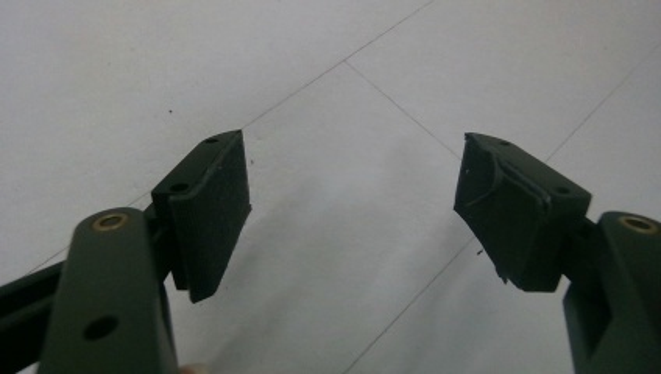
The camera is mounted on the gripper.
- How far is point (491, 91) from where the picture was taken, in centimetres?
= 15.4
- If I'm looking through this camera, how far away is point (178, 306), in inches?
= 4.4
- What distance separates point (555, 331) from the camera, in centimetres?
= 11.2
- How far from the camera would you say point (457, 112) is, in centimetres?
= 14.9
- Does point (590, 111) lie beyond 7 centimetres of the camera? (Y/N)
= Y
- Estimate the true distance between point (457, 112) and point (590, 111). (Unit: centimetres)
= 6.1
